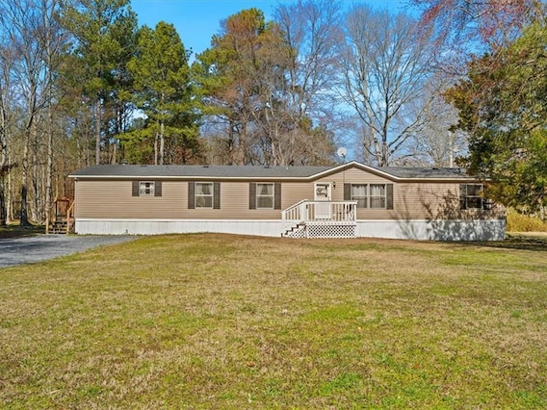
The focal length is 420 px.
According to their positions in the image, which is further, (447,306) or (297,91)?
(297,91)

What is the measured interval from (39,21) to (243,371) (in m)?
24.9

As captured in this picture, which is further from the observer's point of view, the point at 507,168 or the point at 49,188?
the point at 49,188

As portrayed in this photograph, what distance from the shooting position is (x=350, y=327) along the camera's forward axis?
4306 millimetres

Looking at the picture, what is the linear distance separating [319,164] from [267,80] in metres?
6.08

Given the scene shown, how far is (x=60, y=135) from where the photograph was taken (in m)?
30.2

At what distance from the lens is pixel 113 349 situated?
3.68 metres

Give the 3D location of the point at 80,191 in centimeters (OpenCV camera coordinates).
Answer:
(-815, -59, 1805)

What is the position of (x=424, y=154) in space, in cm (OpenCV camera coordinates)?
(1121, -376, 3096)

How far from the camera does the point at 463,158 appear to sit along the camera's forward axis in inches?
666

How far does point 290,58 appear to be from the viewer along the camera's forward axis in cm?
2596

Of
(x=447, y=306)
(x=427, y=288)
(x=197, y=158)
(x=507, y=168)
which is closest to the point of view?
(x=447, y=306)

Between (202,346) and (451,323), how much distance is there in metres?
2.60

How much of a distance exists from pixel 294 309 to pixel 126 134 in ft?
80.3

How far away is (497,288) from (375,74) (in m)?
22.4

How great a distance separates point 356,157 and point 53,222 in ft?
71.6

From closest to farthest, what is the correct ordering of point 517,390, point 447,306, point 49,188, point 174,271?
point 517,390 < point 447,306 < point 174,271 < point 49,188

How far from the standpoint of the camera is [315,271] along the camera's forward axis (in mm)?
8096

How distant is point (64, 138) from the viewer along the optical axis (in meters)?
30.4

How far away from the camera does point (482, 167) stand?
633 inches

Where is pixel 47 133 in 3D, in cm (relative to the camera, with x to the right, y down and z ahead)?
(-1421, -452, 2696)

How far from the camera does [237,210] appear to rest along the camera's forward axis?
18227mm

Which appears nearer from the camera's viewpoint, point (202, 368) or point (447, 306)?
point (202, 368)
